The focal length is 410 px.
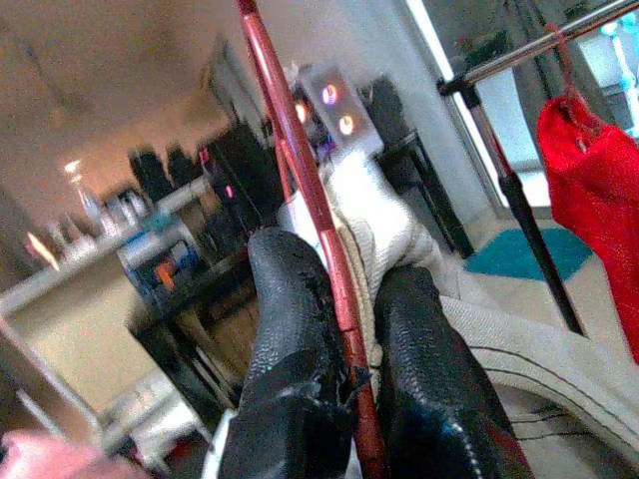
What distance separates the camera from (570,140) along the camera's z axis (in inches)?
23.65

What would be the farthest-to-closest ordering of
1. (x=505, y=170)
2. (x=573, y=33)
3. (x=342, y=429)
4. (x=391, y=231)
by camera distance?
(x=505, y=170)
(x=573, y=33)
(x=391, y=231)
(x=342, y=429)

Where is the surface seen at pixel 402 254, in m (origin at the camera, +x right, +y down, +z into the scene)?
(0.019, 0.005, 0.093)

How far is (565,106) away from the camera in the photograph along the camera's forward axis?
1.959 feet

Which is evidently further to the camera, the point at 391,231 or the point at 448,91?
the point at 448,91

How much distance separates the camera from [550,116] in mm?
612

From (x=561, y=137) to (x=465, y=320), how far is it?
2.039 ft

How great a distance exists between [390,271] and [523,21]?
1.40 metres

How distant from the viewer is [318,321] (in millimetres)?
67

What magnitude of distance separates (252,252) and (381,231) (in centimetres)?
3.0

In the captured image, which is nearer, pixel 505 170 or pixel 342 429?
pixel 342 429

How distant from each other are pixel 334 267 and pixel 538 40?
0.54 meters

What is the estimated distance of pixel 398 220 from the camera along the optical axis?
99mm

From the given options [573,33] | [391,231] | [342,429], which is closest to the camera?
[342,429]

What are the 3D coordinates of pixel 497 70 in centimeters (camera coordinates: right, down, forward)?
(23.9, -22.3, 54.1)

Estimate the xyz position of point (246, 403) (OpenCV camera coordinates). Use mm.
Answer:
(-11, 25, 60)

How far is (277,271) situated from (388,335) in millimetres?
24

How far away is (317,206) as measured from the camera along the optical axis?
0.08 metres

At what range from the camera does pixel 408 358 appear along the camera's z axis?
0.07m

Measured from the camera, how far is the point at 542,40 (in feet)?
1.58

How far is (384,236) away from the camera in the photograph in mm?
93

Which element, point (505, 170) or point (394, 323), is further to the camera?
point (505, 170)
